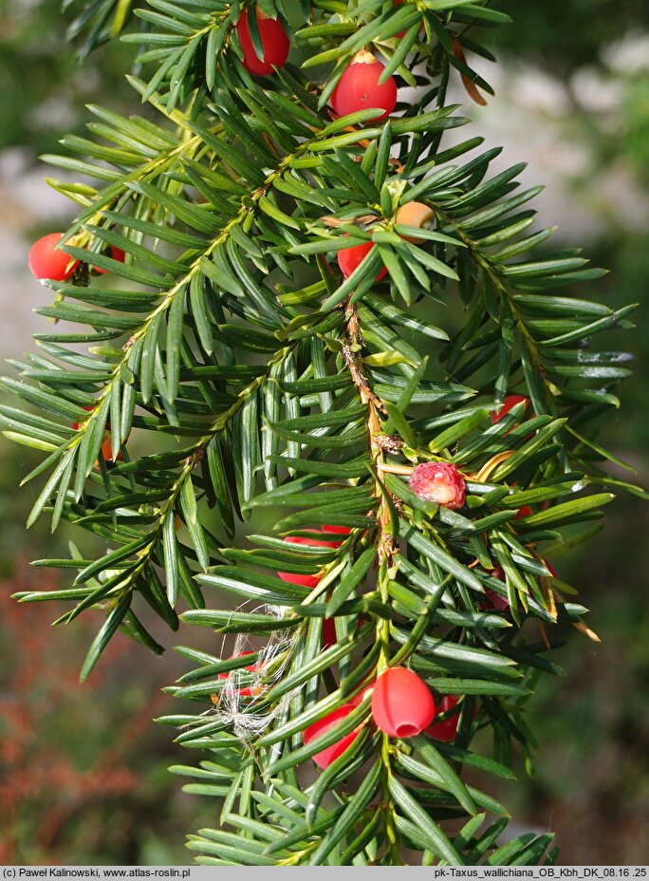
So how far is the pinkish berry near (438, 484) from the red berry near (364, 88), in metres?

0.069 metres

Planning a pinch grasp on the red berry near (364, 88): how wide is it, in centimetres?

1.1 centimetres

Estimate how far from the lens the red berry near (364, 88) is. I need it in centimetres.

20.2 centimetres

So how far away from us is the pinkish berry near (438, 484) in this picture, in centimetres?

18.3 centimetres

